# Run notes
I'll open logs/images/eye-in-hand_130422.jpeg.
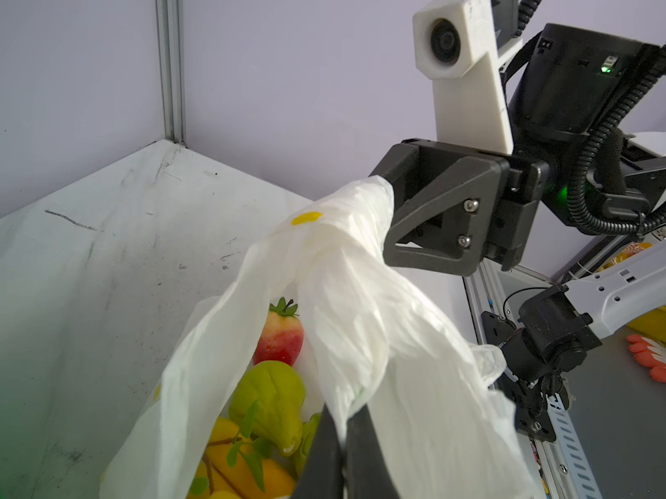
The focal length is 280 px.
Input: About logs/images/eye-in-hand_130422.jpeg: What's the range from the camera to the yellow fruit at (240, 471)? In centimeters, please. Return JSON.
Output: {"estimate_cm": 23.6}
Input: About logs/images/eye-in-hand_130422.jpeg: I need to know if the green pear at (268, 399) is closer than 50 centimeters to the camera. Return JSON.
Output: {"estimate": true}
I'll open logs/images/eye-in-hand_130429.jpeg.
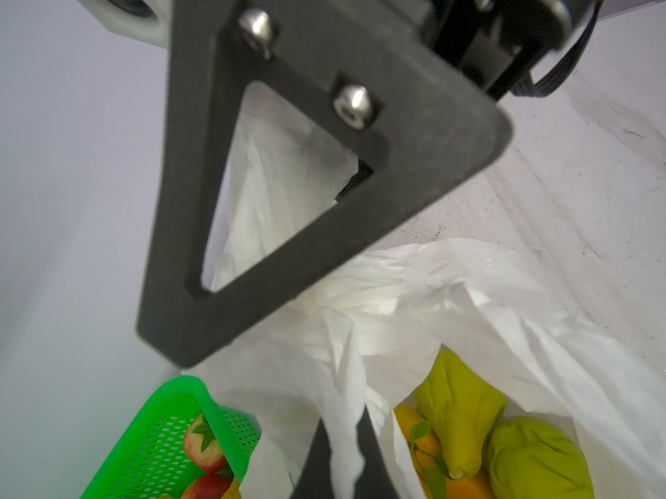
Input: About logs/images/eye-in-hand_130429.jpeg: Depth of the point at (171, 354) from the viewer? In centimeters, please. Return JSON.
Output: {"estimate_cm": 7.3}
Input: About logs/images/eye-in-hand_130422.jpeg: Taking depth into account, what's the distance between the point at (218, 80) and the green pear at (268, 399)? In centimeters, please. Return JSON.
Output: {"estimate_cm": 58.9}
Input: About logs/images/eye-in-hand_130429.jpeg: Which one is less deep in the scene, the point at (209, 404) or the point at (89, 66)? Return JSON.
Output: {"estimate": "point at (209, 404)"}
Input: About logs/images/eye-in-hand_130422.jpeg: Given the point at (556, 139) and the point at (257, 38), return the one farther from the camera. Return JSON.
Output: {"estimate": "point at (257, 38)"}
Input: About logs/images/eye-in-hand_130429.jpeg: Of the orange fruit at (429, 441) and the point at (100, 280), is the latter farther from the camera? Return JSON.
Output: {"estimate": true}
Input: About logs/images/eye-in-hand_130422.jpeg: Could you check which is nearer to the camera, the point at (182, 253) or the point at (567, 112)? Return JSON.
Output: {"estimate": "point at (567, 112)"}
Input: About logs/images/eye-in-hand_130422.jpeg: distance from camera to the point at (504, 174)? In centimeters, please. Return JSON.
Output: {"estimate_cm": 14.9}
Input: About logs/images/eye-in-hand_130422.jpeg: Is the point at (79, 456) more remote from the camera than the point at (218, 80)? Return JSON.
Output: {"estimate": false}
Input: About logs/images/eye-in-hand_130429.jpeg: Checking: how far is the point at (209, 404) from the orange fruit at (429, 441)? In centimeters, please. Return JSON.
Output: {"estimate_cm": 20.7}
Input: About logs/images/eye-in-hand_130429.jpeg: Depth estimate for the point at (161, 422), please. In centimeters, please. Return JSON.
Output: {"estimate_cm": 33.0}
